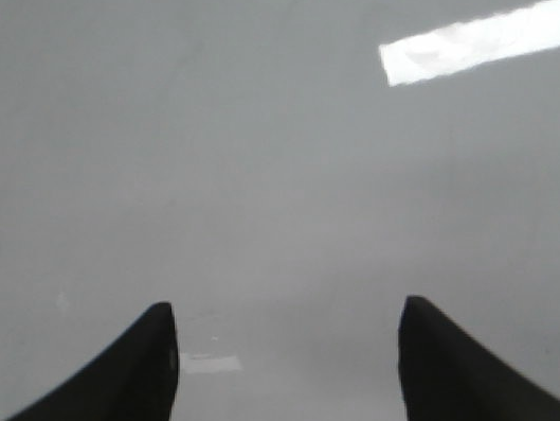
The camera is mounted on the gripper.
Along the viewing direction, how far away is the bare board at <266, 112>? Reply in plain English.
The depth is 276 millimetres.
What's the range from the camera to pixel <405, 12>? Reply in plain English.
Roughly 246 millimetres from the viewpoint.
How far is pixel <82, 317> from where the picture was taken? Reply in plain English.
323 millimetres or so.
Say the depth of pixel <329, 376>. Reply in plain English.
The camera is 251 millimetres from pixel <329, 376>.
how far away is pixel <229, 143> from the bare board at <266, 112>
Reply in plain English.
~27 millimetres
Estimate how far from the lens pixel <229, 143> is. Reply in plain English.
Its depth is about 285 millimetres.
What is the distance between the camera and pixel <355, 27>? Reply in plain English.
Close to 257 millimetres.
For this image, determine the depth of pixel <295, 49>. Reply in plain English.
Looks like 271 millimetres.
